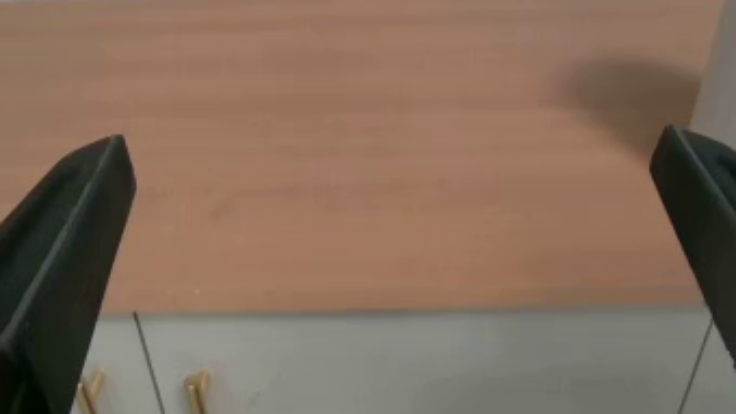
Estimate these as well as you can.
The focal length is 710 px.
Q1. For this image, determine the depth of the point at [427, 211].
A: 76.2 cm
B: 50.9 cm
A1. B

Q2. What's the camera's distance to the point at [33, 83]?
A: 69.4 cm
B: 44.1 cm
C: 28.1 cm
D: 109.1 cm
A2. A

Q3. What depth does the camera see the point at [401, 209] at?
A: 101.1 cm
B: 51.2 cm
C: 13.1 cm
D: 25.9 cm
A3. B

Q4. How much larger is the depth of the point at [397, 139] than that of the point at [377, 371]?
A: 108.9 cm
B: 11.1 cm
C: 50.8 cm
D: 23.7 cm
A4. B

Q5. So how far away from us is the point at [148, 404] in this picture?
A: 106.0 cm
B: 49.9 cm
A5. B

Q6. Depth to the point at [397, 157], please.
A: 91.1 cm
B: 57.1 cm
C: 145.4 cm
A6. B

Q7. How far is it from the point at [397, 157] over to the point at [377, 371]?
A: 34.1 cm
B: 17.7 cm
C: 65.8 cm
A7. B

